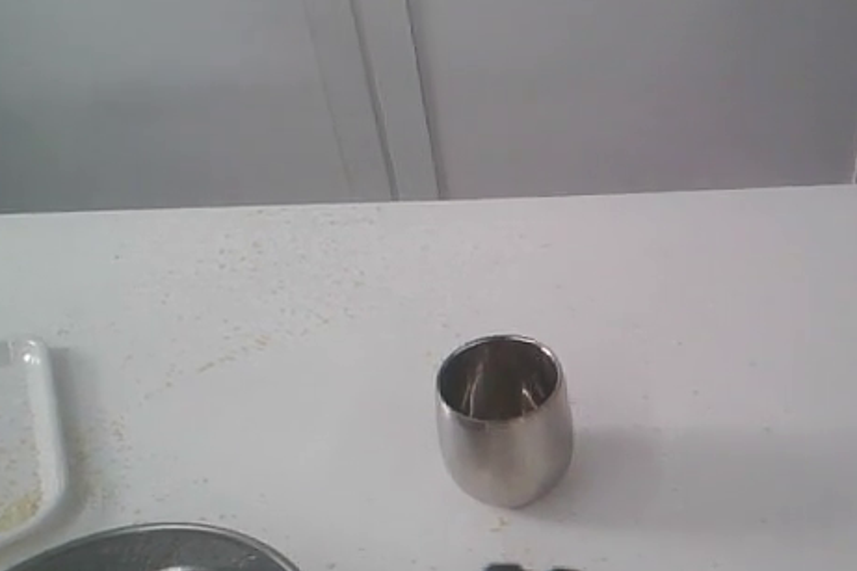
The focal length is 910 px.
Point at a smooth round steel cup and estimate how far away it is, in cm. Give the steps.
Position in the image: (506, 432)
Edge pixels: (504, 335), (504, 506)
Size in the image = 506 - 335 = 171 px
Physical size ~ 9.4 cm
Depth = focal length * physical size / size in the image = 910 * 9.4 / 171 = 50.0 cm
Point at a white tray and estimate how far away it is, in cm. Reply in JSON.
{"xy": [2, 432], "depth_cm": 59.3}
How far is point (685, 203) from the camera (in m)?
0.718
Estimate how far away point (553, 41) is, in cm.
106.1
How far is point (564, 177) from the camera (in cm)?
117.8
